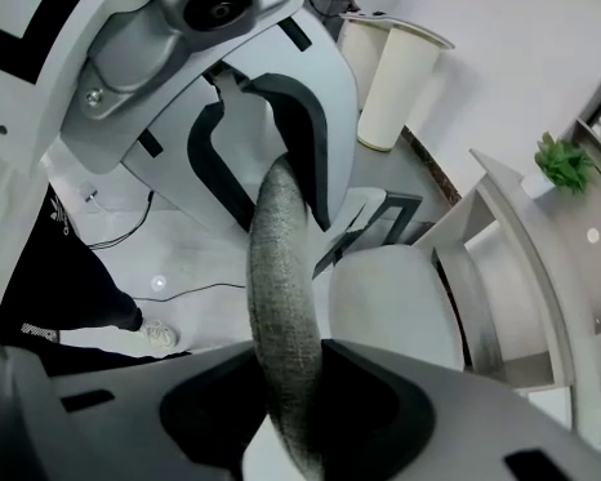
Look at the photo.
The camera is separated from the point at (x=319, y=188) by 9.5 centimetres.
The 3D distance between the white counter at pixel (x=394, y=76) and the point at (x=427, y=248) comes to 92.1 centimetres.
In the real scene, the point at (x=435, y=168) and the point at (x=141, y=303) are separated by 181.8 centimetres, point to point.
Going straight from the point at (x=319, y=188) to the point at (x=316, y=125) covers 3.0 centimetres.
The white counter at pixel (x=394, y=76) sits 80.6 centimetres from the camera.
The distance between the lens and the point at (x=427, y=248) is 82.6 centimetres.
